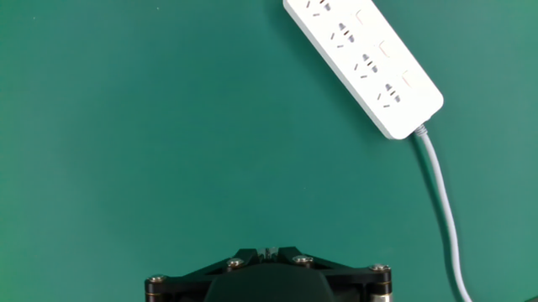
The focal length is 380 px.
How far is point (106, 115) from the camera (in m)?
0.426
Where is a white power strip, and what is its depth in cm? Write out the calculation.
Position in the image: (348, 30)
Edges: (337, 74), (394, 31)
Size in the image = √((394 - 337)² + (74 - 31)²) = 71 px
Actual size ≈ 7.8 cm
Distance from the camera = focal length × actual size / size in the image = 380 × 7.8 / 71 = 41.7 cm
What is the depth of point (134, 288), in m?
0.447
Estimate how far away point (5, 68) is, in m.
0.411
